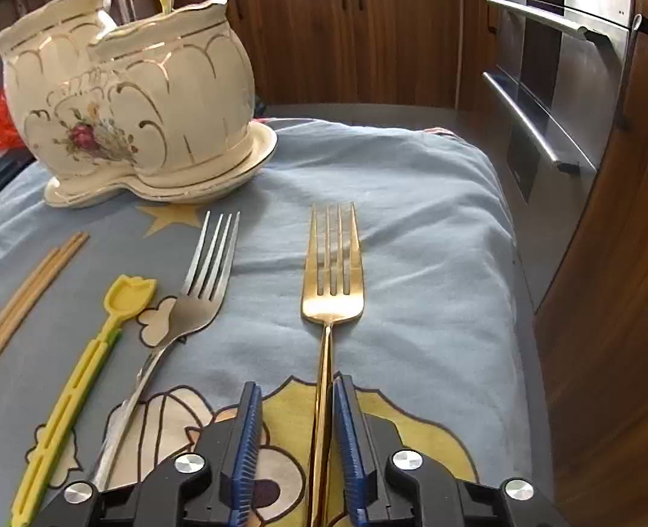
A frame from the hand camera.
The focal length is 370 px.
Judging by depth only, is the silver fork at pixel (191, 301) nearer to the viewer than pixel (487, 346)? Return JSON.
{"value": false}

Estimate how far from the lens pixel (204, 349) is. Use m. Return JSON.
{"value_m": 0.142}

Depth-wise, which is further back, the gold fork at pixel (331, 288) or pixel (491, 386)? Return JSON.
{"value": "gold fork at pixel (331, 288)"}

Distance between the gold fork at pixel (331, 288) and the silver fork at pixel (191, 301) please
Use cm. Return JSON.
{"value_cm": 6.4}

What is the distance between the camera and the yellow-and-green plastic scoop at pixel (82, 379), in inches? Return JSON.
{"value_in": 4.9}

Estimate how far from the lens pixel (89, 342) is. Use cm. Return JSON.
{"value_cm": 13.9}

